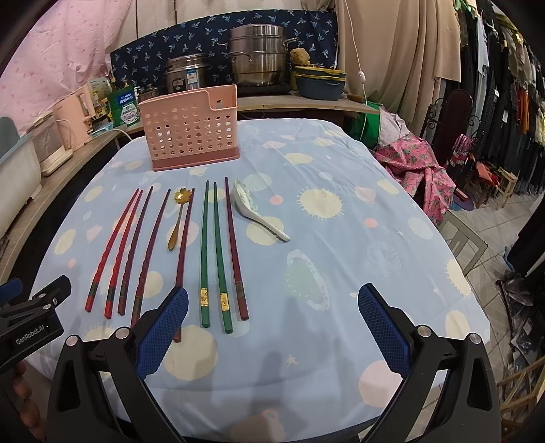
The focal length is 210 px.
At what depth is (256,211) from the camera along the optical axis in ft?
0.928

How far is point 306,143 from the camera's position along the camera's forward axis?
1.478 ft

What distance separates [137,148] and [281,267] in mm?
538

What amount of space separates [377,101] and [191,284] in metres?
1.473

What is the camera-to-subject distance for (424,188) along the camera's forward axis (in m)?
0.718

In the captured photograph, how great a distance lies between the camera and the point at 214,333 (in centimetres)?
16.9

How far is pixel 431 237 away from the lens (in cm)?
25.2

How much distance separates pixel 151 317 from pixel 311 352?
0.444 ft

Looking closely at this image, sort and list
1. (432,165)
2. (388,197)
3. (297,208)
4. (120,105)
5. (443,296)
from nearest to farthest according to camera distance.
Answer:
1. (443,296)
2. (297,208)
3. (388,197)
4. (120,105)
5. (432,165)

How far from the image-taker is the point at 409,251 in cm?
23.3

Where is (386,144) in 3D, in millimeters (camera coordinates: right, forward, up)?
(528, 832, 393)

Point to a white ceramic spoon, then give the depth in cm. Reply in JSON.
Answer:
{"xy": [254, 213], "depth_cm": 27.0}

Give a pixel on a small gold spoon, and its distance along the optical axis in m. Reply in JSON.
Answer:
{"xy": [177, 218], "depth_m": 0.275}

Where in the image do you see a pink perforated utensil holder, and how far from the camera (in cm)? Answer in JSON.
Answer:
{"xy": [192, 131], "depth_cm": 33.7}

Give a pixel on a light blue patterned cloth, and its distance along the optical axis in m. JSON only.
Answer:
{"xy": [341, 239], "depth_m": 0.249}

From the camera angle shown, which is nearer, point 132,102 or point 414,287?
point 414,287

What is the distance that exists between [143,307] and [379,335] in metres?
0.213

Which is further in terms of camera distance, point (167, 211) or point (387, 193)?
point (387, 193)

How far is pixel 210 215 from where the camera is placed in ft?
0.912

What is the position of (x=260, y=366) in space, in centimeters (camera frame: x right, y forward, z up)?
(-1.1, 14.9, -11.4)

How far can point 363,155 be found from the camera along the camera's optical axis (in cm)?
42.0
